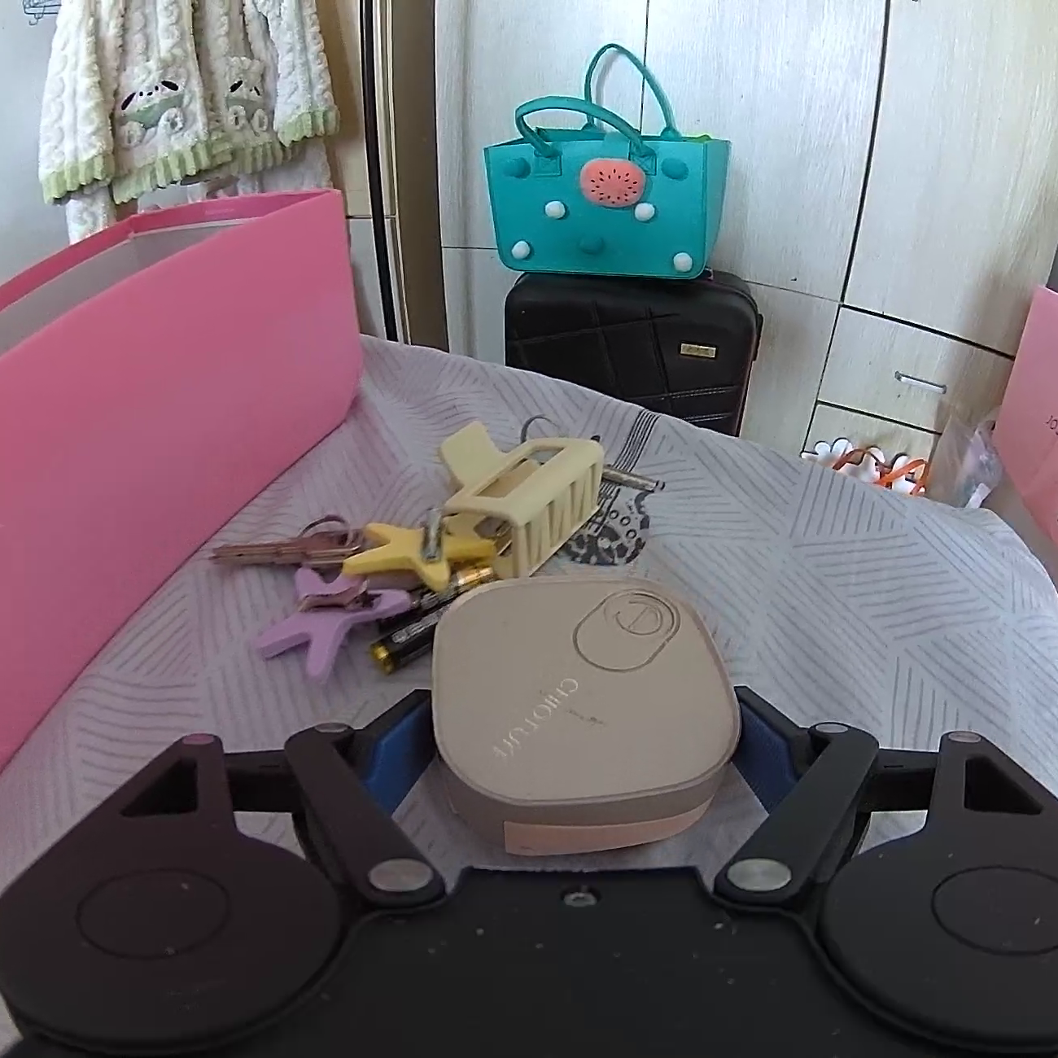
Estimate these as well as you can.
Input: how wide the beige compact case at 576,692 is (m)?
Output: roughly 0.062 m
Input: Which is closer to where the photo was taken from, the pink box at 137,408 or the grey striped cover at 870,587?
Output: the pink box
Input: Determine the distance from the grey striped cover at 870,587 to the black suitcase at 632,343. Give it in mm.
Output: roughly 660 mm
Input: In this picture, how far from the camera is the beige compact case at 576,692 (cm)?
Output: roughly 12.2 cm
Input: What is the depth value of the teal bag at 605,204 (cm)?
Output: roughly 68.8 cm
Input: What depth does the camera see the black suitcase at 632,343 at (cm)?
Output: roughly 78.7 cm
